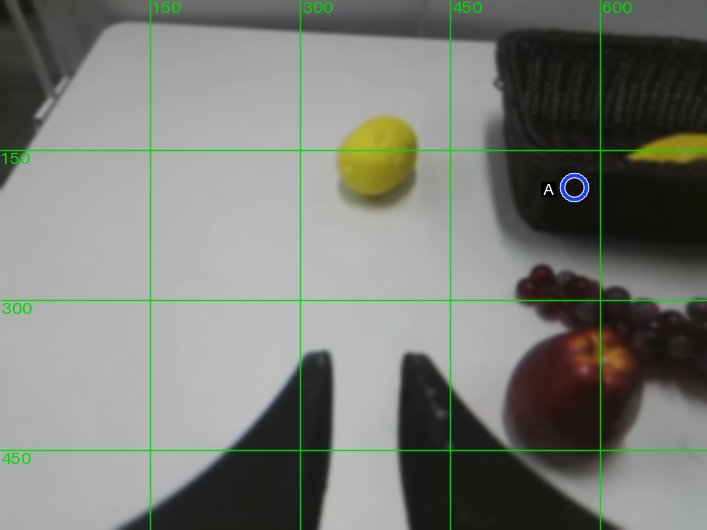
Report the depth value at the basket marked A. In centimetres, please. ~39.0 cm
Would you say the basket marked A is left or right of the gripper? right
